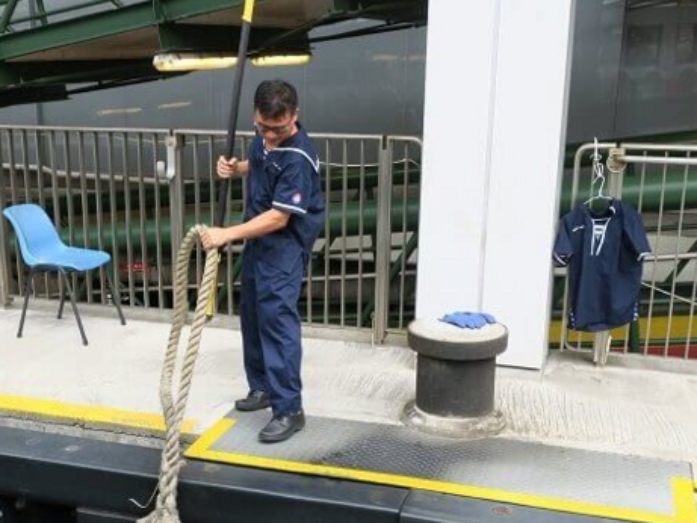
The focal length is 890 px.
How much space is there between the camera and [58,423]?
4250mm

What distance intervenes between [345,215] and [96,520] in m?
3.78

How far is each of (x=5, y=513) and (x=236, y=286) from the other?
15.4 ft

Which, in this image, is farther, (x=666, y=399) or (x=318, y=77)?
(x=318, y=77)

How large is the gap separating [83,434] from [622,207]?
10.9ft

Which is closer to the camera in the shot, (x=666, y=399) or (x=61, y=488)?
(x=61, y=488)

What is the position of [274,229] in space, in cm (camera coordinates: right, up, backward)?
(-34, 15, -409)

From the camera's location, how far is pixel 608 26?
12.2m

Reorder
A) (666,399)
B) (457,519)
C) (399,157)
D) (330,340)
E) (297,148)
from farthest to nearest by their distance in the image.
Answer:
(399,157), (330,340), (666,399), (297,148), (457,519)

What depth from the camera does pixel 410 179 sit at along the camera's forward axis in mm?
8503

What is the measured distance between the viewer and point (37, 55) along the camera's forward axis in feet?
28.5

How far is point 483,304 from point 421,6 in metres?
4.96

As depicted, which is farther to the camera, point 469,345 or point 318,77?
point 318,77

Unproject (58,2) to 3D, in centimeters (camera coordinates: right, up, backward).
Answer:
(-449, 401, -1370)

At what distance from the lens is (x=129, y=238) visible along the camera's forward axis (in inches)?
266

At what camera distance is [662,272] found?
10.7 meters

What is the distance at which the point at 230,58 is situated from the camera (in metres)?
9.14

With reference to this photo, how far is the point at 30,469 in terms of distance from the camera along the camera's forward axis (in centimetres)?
355

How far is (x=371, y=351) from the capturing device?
5798 millimetres

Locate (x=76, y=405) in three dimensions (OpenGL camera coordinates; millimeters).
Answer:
(-1378, -730, -4405)

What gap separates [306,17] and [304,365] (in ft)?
16.9

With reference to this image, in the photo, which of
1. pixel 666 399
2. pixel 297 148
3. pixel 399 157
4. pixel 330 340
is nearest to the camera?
pixel 297 148

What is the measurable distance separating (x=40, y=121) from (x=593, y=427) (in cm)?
1152
